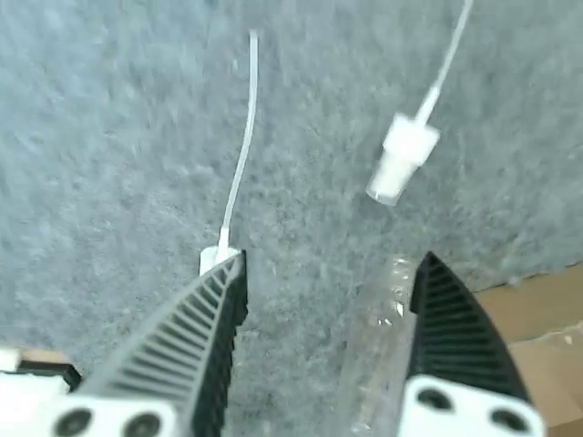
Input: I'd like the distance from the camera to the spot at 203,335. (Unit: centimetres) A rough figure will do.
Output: 10 cm.
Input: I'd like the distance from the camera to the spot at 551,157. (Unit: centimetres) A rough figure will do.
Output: 23 cm.
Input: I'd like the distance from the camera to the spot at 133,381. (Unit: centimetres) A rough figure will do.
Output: 8 cm.
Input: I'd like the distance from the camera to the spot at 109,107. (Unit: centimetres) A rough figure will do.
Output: 19 cm.
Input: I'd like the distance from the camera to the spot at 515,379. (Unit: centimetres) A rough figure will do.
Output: 8 cm.
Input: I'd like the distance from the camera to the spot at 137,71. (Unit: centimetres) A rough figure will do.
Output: 19 cm.
